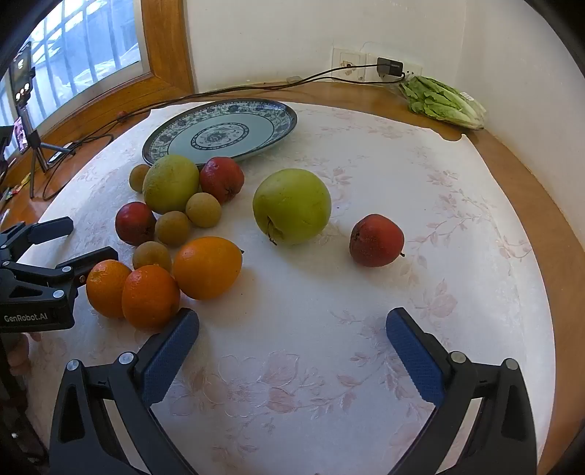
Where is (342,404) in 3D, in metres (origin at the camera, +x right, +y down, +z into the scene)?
(0.023, 0.076, 0.087)

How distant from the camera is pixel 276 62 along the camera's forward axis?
0.398 meters

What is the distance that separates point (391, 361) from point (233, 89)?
1.736 ft

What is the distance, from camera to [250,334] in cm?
10.8

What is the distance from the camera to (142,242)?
0.427 feet

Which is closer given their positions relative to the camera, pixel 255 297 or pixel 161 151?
pixel 255 297

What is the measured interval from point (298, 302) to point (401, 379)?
71 mm

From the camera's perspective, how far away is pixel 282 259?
136mm

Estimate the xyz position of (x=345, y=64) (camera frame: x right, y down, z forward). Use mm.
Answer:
(123, -442, 412)

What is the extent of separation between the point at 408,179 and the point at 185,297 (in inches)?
8.08

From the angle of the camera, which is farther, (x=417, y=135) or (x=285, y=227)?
(x=417, y=135)

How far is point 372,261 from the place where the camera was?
4.79 inches

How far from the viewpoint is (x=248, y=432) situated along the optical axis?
0.077m

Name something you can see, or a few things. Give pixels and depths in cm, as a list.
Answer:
- green apple [293,206]: 11.6 cm

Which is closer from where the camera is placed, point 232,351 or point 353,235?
point 232,351

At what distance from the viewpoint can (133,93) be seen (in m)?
0.339

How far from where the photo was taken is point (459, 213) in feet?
0.527

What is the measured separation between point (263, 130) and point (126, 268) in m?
0.199
